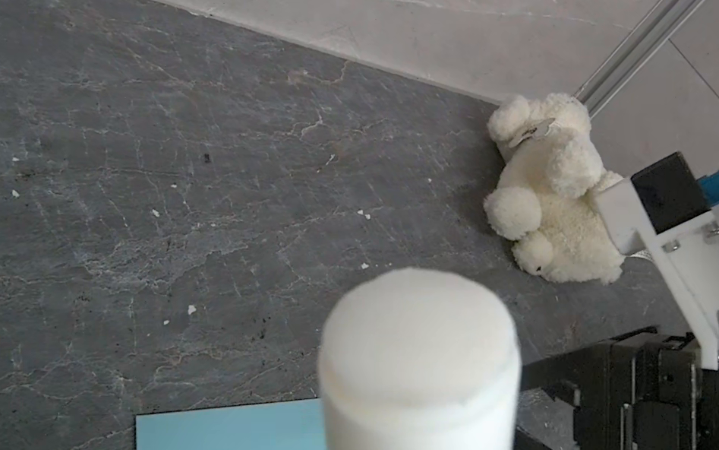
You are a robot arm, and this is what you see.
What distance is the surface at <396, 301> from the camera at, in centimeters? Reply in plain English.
In camera coordinates, the surface at <396, 301> has a depth of 6.1 centimeters.

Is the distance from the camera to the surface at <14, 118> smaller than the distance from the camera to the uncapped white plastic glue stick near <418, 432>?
Nope.

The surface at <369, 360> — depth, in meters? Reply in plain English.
The surface at <369, 360> lies at roughly 0.055 meters from the camera.

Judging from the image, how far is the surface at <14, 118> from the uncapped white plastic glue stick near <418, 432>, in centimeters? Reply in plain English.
Measured point to point, the surface at <14, 118> and the uncapped white plastic glue stick near <418, 432> are 37.8 centimeters apart.

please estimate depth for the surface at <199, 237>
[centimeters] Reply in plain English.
The z-distance from the camera to the surface at <199, 237> is 35.7 centimeters.

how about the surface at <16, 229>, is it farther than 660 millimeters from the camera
Nope.

